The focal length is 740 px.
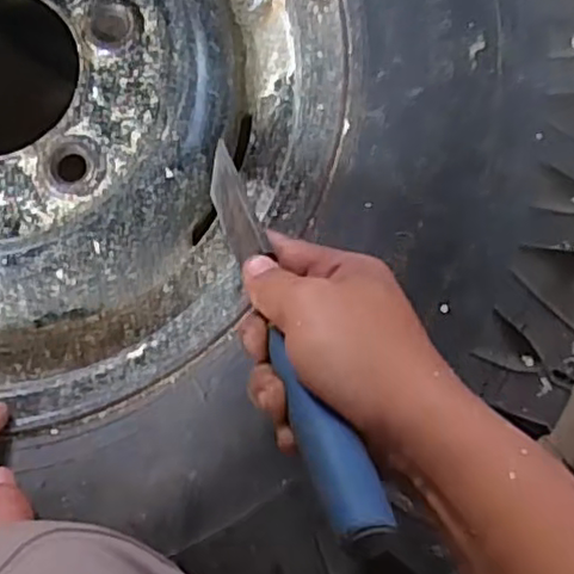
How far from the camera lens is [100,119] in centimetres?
45.1

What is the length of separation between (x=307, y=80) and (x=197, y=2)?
0.09 meters

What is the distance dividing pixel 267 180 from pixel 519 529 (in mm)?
266

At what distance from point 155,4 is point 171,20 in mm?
26

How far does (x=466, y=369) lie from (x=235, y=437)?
12.5cm

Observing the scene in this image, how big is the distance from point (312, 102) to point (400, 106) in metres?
0.06

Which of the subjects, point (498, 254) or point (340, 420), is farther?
point (498, 254)

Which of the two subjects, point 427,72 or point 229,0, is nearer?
point 427,72

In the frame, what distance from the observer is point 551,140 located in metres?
0.42

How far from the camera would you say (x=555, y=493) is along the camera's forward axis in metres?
0.27

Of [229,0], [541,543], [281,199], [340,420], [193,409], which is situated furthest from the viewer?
[229,0]

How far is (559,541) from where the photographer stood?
26.6cm

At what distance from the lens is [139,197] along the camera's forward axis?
433mm

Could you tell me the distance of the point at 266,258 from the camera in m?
0.36

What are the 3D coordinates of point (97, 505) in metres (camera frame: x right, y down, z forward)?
(-0.098, 0.111, 0.383)

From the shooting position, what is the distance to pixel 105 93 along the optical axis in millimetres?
453

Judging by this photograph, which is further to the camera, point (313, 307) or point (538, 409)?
point (538, 409)

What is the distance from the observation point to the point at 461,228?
1.310 feet

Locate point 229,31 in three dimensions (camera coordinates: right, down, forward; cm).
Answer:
(-3.7, -16.6, 46.7)

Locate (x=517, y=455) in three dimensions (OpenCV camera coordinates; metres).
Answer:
(0.082, 0.060, 0.280)

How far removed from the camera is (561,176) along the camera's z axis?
0.42 metres

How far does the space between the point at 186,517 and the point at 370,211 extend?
0.19 m

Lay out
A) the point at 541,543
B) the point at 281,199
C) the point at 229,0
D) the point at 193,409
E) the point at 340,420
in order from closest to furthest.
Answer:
the point at 541,543 < the point at 340,420 < the point at 193,409 < the point at 281,199 < the point at 229,0
